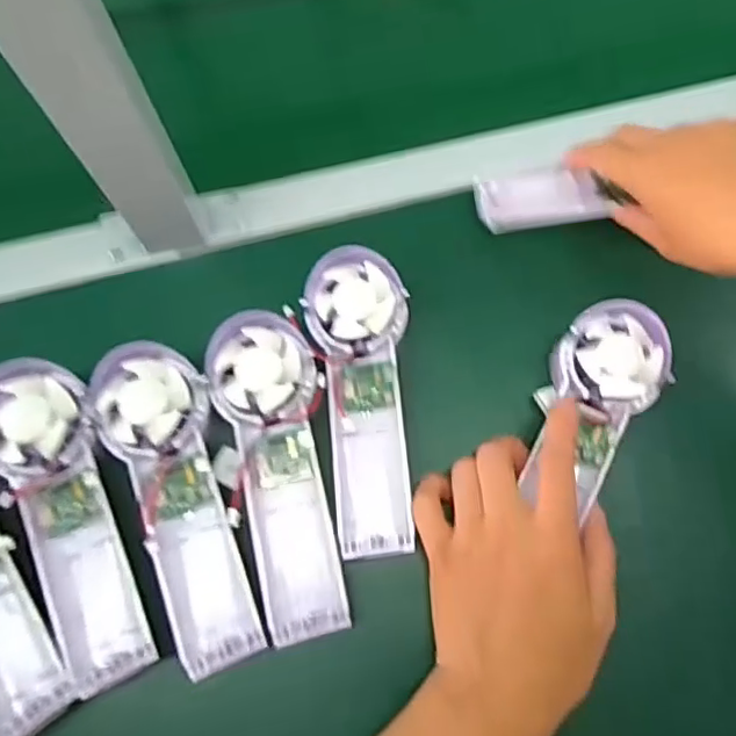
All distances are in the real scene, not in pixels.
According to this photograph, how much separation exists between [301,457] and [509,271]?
24.7cm

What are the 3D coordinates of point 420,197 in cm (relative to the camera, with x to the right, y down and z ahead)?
(4.5, -14.3, 53.4)

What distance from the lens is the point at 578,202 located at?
0.445m

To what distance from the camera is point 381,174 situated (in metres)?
0.520

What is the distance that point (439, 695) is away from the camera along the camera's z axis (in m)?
0.355

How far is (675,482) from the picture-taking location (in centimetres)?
52.5

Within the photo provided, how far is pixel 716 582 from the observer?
20.01 inches

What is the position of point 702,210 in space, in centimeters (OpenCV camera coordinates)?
(19.3, -9.1, 36.4)

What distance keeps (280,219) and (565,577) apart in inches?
12.03

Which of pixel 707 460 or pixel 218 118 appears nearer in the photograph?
pixel 707 460

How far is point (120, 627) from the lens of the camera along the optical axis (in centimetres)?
39.0

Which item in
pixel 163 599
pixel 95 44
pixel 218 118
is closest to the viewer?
pixel 95 44

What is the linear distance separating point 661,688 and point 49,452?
1.463 ft

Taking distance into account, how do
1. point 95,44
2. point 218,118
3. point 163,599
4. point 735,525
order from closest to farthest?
1. point 95,44
2. point 163,599
3. point 735,525
4. point 218,118

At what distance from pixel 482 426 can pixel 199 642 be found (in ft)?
0.865

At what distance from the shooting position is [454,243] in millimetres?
542

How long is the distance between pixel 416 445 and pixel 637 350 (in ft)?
0.690

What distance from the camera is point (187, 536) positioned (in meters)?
0.405

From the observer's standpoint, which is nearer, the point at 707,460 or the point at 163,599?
the point at 163,599

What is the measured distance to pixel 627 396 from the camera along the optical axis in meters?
0.393

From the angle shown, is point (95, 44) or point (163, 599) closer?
point (95, 44)

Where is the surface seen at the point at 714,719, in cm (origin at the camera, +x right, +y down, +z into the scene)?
(24.2, 23.6, 49.6)

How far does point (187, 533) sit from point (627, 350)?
27.5 centimetres
